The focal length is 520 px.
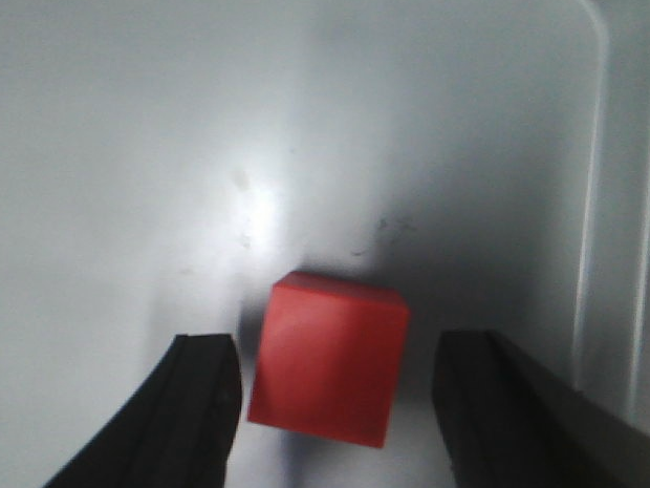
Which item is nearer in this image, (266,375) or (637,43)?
(266,375)

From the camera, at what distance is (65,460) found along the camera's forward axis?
0.168 m

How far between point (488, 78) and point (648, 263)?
6.9cm

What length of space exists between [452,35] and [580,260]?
0.077 metres

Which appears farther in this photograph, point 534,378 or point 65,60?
point 65,60

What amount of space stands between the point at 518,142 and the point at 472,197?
0.021 metres

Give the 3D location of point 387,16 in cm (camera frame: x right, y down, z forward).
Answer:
(1.9, -6.9, 15.6)

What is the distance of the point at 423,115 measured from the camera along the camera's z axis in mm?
157

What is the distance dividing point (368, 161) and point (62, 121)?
96mm

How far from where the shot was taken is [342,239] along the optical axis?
6.27 inches

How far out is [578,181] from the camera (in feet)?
0.503

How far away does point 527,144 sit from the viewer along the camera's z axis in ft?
0.508

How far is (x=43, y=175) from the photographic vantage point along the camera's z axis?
16.5 centimetres

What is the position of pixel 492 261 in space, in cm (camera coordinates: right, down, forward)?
(5.0, 0.5, 15.7)

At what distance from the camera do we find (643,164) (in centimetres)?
15.0

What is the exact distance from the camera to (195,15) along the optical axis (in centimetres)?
15.9

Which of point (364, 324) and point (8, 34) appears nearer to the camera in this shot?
point (364, 324)

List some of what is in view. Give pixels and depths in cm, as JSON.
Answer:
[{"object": "red block", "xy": [329, 358], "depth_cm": 12.4}]
